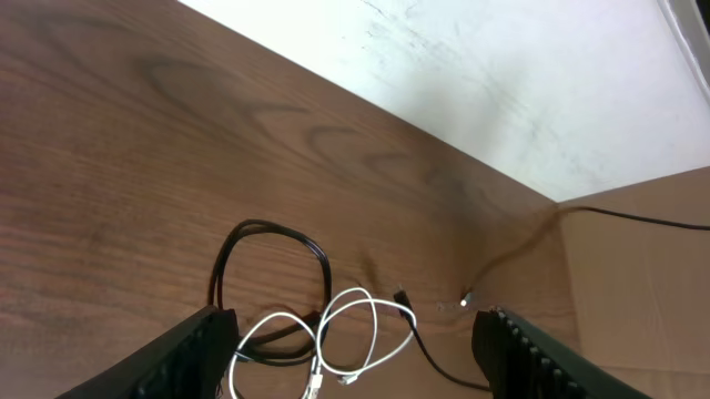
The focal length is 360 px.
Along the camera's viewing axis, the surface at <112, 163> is thirteen inches out.
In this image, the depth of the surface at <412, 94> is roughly twenty-two inches.
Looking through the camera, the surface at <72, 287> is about eleven inches away.
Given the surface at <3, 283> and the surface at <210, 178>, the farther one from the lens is the surface at <210, 178>.
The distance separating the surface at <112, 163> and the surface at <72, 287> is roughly four inches.
